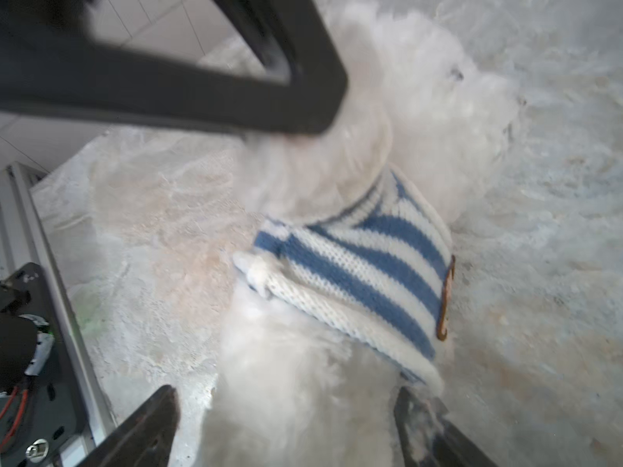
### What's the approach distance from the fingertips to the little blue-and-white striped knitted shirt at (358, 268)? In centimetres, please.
The approach-axis offset between the TCP and the little blue-and-white striped knitted shirt at (358, 268) is 1.6 centimetres.

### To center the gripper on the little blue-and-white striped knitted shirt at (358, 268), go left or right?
For alignment with the little blue-and-white striped knitted shirt at (358, 268), the direction of travel is right.

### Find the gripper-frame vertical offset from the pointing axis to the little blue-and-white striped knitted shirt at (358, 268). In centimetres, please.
The up/down offset of the little blue-and-white striped knitted shirt at (358, 268) from the tool axis, in the end effector's frame, is 4.2 centimetres up.

